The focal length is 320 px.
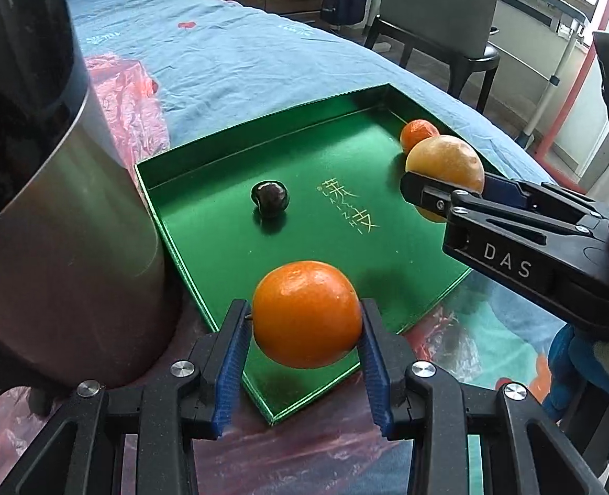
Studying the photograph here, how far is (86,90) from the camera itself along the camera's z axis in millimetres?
91

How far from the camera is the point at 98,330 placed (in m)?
0.132

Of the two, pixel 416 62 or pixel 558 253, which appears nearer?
pixel 558 253

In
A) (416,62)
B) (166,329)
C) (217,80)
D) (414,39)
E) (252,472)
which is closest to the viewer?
(252,472)

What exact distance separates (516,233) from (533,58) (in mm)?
1563

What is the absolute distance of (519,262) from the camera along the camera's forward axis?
0.307ft

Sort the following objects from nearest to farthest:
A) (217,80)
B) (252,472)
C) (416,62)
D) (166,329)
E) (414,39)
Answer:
(252,472) < (166,329) < (217,80) < (414,39) < (416,62)

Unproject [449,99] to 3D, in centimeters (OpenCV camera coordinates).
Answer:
(21.6, -21.4, 40.4)

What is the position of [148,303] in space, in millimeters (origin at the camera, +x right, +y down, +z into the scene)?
(-89, 33, 167)

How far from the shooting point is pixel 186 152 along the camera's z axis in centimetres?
25.7

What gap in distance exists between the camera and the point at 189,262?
22.7cm

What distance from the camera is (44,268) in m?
0.088

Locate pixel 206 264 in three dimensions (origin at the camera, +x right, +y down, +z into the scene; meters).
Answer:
(-0.071, 0.013, 0.228)

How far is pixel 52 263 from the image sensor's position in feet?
0.299

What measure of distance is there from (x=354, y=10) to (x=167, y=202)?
163.6 centimetres

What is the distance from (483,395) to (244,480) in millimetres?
143

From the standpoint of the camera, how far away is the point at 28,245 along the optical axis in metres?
0.078

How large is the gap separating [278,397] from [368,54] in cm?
52.1

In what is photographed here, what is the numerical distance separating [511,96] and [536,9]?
723 millimetres

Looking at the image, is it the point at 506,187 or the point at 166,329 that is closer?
the point at 506,187

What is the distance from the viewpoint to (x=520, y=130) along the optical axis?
4.374 ft

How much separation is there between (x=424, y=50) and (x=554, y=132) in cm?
79.6

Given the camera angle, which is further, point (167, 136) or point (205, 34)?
point (205, 34)
